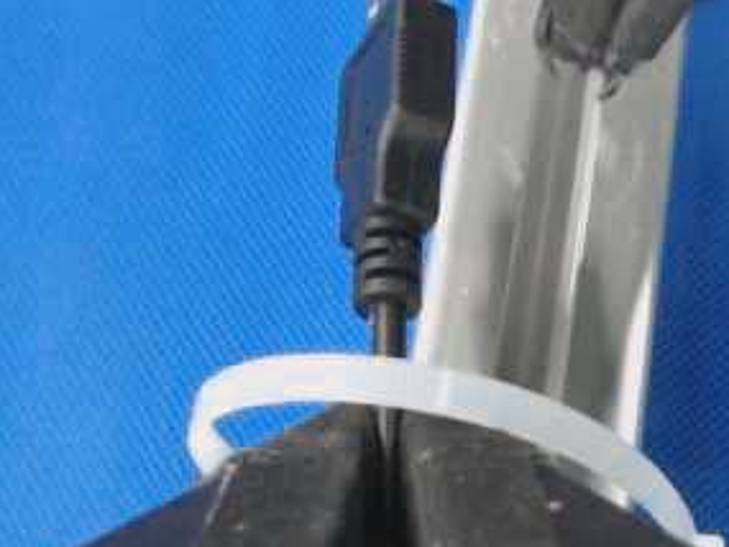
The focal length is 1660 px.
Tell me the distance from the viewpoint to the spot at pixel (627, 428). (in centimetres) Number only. 20.1
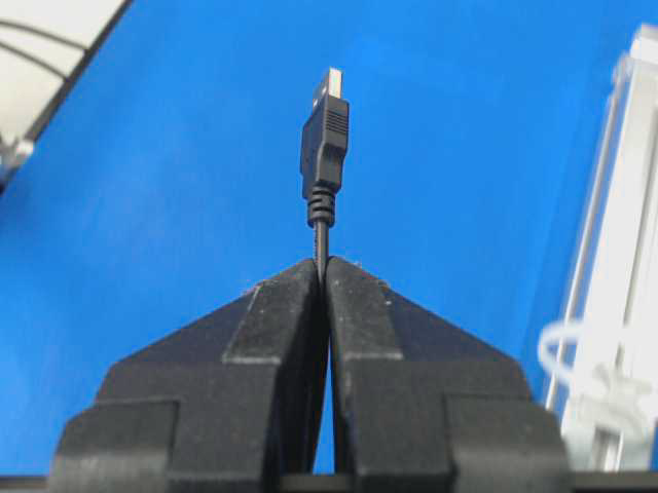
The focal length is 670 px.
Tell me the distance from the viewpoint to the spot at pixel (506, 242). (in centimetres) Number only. 26.6
